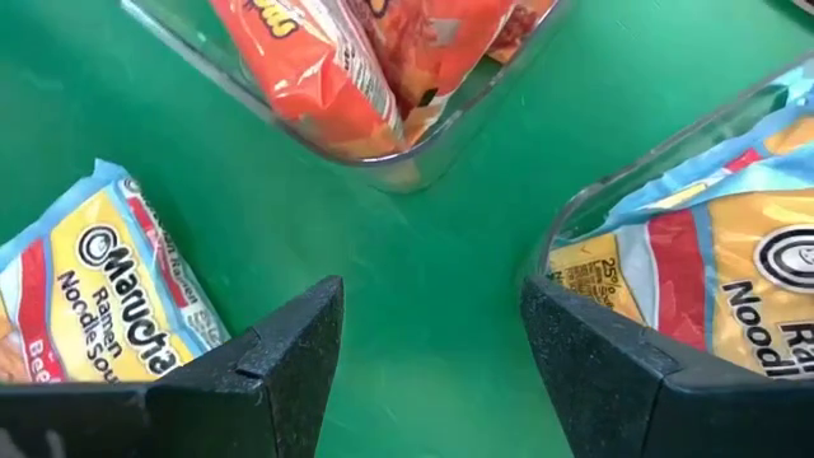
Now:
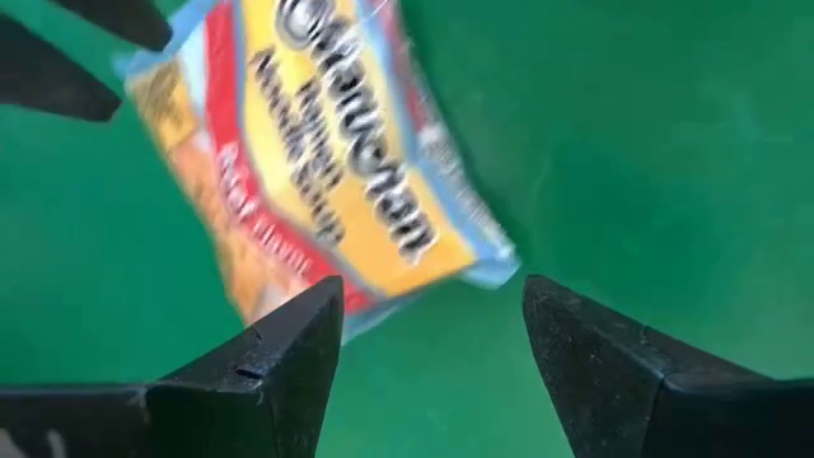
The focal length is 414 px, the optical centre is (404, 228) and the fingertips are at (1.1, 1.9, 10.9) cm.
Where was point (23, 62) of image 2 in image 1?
out of view
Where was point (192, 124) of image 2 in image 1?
[7, 328]
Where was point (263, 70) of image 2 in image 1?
[67, 285]
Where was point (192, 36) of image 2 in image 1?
[9, 266]
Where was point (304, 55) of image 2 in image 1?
[97, 273]
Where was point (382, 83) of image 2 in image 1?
[151, 283]
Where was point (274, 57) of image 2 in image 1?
[75, 276]
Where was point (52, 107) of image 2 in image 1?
out of view
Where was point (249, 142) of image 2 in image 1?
[53, 336]
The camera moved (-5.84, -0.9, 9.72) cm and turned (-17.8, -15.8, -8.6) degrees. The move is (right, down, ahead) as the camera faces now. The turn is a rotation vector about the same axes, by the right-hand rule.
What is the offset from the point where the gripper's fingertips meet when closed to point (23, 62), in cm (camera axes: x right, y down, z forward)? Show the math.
In image 1: out of view, so can't triangulate
Estimated depth ≈ 10.8 cm
Right of the camera ≈ -10.1 cm
Down from the camera ≈ -4.4 cm
Offset = (right, down, depth) - fingertips = (-10.1, -4.4, 10.8) - (1.1, 1.9, 10.9) = (-11.2, -6.3, -0.1) cm
Would the fingertips close on that exact spot? no
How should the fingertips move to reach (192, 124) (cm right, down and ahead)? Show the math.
In image 1: (7, 328)
Lens distortion: small, but the shift is too small to rely on once the turn is undone
Estimated depth ≈ 15.4 cm
Right of the camera = (x - centre x) · depth / focal length = (192 - 404) · 15.4 / 414 = -7.9 cm
Down from the camera = (y - centre y) · depth / focal length = (124 - 228) · 15.4 / 414 = -3.9 cm
Offset = (right, down, depth) - fingertips = (-7.9, -3.9, 15.4) - (1.1, 1.9, 10.9) = (-9.0, -5.8, 4.5) cm
Would the fingertips close on that exact spot? no
